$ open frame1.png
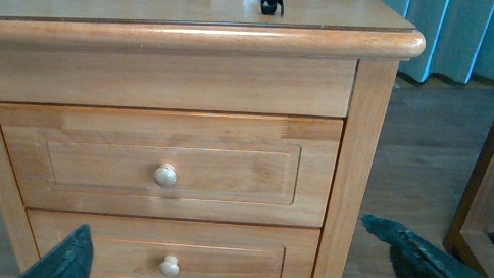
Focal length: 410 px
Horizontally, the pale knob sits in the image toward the left.
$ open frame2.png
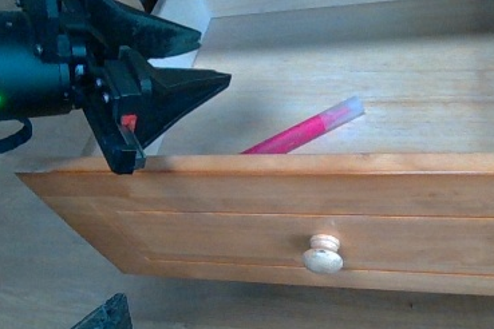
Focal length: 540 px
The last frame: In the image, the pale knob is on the right.
